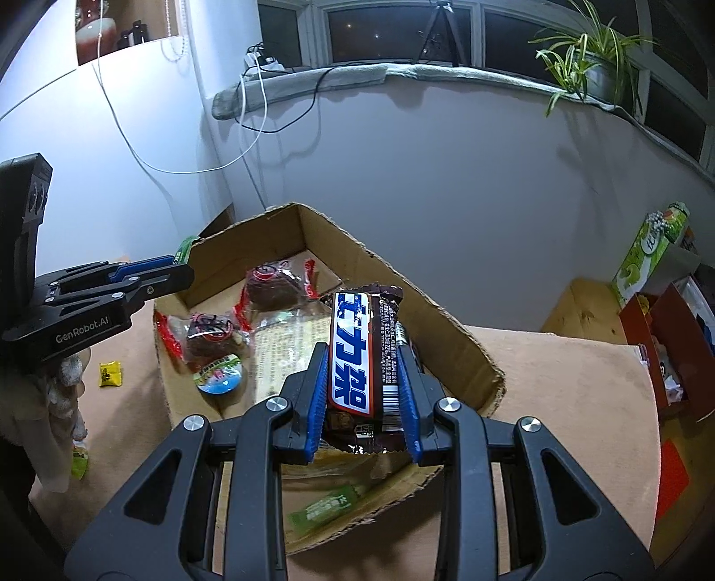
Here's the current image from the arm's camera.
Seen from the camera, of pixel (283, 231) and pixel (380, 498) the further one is pixel (283, 231).
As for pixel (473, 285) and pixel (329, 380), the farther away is pixel (473, 285).
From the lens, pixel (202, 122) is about 0.53m away.
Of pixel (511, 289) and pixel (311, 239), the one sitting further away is pixel (511, 289).
